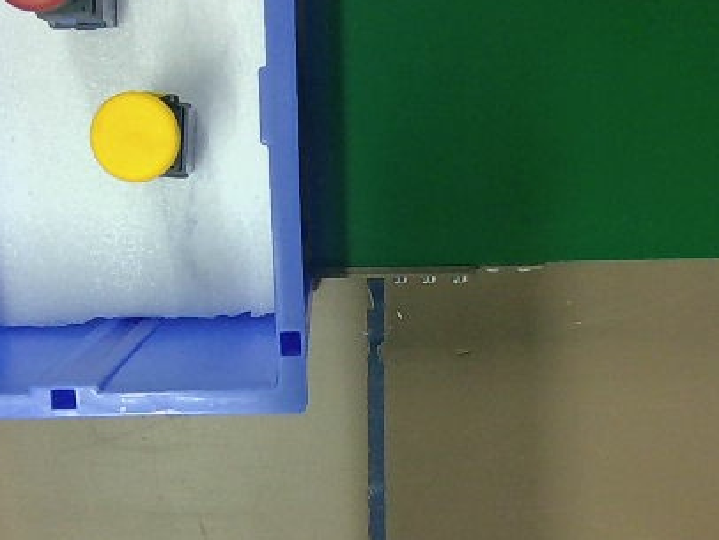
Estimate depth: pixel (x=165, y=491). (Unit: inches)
~19.0in.
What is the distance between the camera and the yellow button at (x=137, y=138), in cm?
~34.5cm.
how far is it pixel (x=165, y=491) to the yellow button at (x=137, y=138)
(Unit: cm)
~23.5cm.
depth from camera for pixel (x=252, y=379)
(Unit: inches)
~13.6in.
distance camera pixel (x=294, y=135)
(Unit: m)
~0.320m.
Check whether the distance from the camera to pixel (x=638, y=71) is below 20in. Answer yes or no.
Yes.
